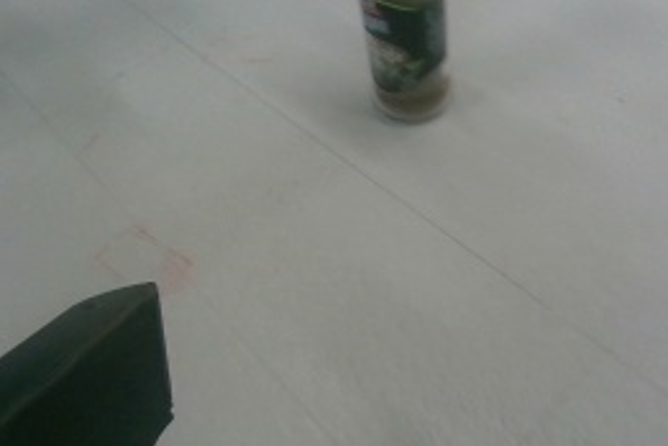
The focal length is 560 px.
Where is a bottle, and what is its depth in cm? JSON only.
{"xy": [413, 32], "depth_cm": 23.5}
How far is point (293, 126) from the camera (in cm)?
28.7
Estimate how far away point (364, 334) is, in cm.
21.9
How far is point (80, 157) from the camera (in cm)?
29.2
